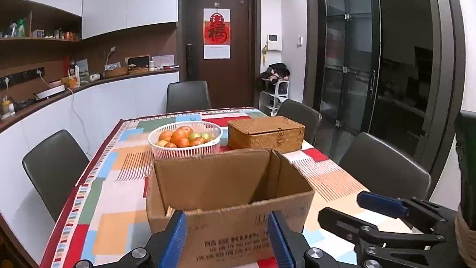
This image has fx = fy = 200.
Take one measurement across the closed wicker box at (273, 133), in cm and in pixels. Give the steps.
Physical span ≈ 27.9 cm
Edges: (228, 130), (304, 136)
Apparent span = √((304 − 228)² + (136 − 130)²) = 76 px
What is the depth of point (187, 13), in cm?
187.6
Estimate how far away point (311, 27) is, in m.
1.519
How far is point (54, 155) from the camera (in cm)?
64.9
